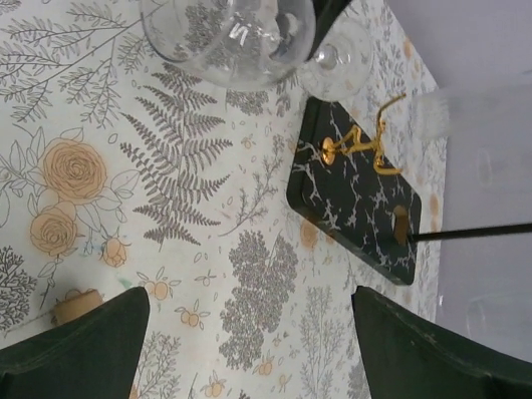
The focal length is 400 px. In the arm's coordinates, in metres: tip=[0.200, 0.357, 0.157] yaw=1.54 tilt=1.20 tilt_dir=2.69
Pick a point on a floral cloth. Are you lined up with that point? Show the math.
Floral cloth: at (93, 167)
Spot straight below the gripper: (87, 298)
Error right in the image ≈ -0.004 m
Error up in the image ≈ 0.084 m
Image right, in the arm's axes = (cos(yaw), sin(yaw)) = (cos(1.54), sin(1.54)) = (0.031, 1.000)
Image up, in the arm's axes = (-sin(yaw), cos(yaw)) = (-1.000, 0.031)
Move = error right × image right + error up × image up = -0.004 × (0.031, 1.000) + 0.084 × (-1.000, 0.031) = (-0.084, -0.001) m
New position = tip + move = (0.200, 0.357) + (-0.084, -0.001) = (0.116, 0.356) m
Length of the move = √((-0.084)² + (-0.001)²) = 0.084 m
Lined up (within 0.02 m)? 0.084 ≥ 0.02, so no
